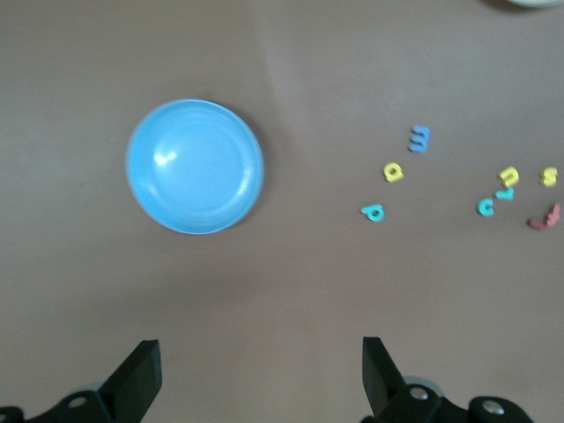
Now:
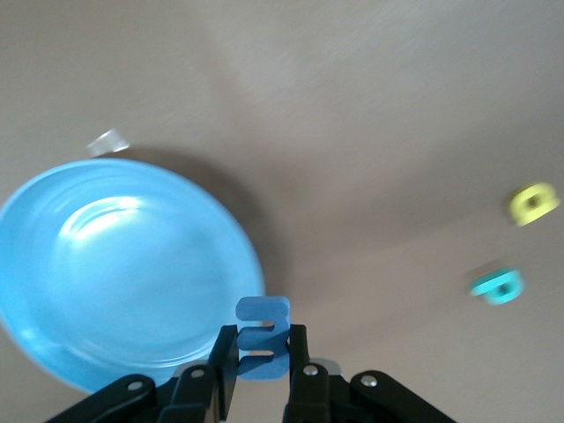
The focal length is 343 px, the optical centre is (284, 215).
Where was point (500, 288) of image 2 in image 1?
[373, 212]
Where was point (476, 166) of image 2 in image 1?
[371, 147]
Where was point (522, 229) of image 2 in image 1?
[388, 184]
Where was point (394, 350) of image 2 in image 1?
[317, 236]
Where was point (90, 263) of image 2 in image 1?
[177, 148]
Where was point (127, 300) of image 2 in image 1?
[189, 172]
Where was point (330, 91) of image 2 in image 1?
[313, 96]
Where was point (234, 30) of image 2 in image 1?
[279, 60]
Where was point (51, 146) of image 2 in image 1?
[179, 87]
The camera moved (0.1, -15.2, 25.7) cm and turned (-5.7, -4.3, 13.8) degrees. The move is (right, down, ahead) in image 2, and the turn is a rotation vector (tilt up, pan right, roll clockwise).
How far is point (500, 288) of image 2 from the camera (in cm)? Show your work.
In image 1: (373, 212)
Lens distortion: small
With the camera's turn undone = (373, 212) rotated by (5.7, 4.3, -13.8) degrees = (394, 153)
Shift in y = 153 - 288 = -135 px
Pixels from centre = 153 - 215 = -62 px
Depth = (focal length * move down - pixels from centre * move ahead) / shift = (343 * (-15.2) - (-62) * 25.7) / (-135) = (-5213.6 - (-1593.4)) / (-135) = -3620.2 / (-135) = 26.8 cm
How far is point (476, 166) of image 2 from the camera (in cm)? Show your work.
In image 1: (371, 147)
Lens distortion: small
With the camera's turn undone = (371, 147) rotated by (5.7, 4.3, -13.8) degrees = (378, 86)
Shift in x = 378 - 476 = -98 px
Pixels from centre = 378 - 284 = 94 px
Depth = (focal length * move right - pixels from centre * move ahead) / shift = (343 * 0.1 - 94 * 25.7) / (-98) = (34.3 - 2415.8) / (-98) = -2381.5 / (-98) = 24.3 cm
